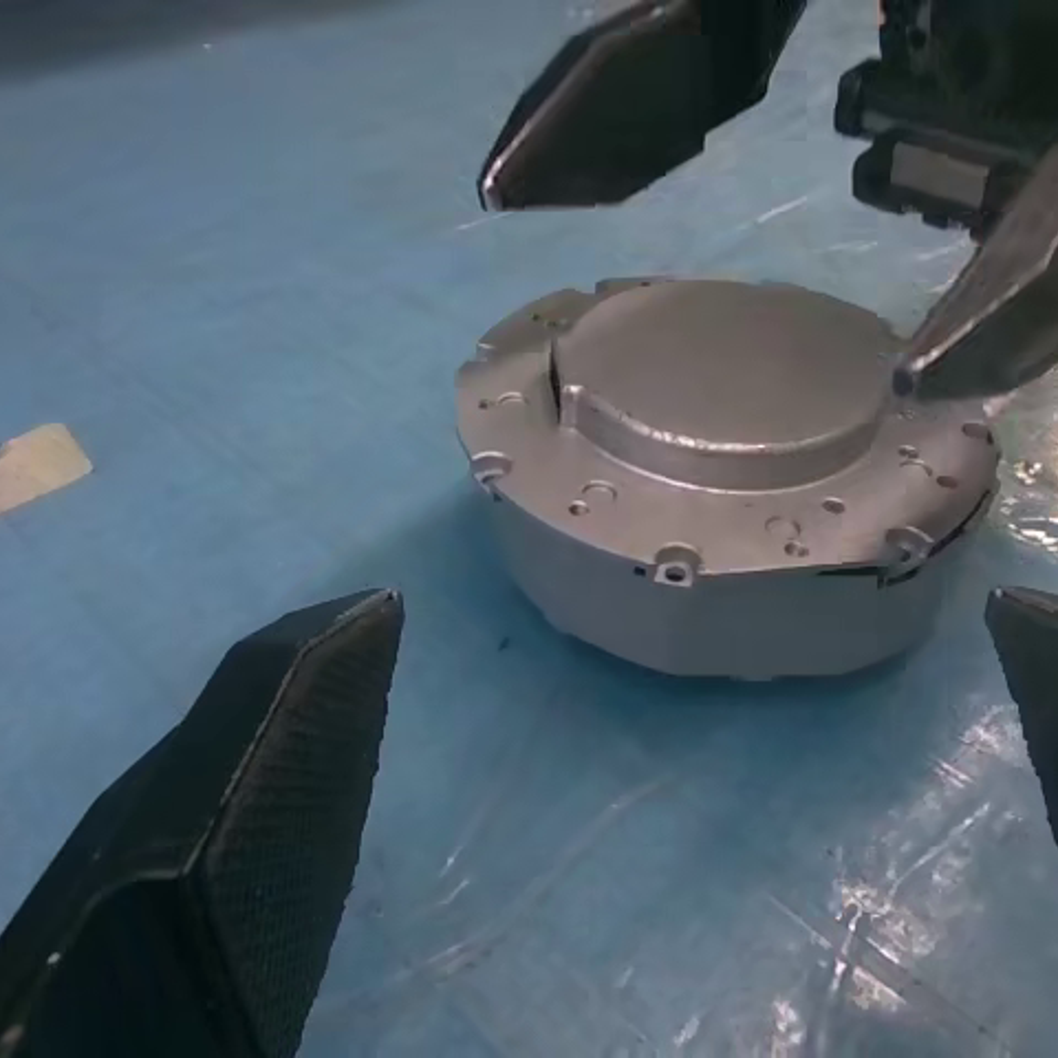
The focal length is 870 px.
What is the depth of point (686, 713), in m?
0.15
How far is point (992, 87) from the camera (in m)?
0.14
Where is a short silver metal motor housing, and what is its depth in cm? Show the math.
Pixel: (724, 501)
Edges: (470, 464), (991, 494)
Size in the image = sqrt((991 - 470)^2 + (494 - 464)^2) = 522 px
Physical size: about 8.0 cm
Depth = focal length * physical size / size in the image = 870 * 8.0 / 522 = 13.3 cm
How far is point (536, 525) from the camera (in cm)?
12.8
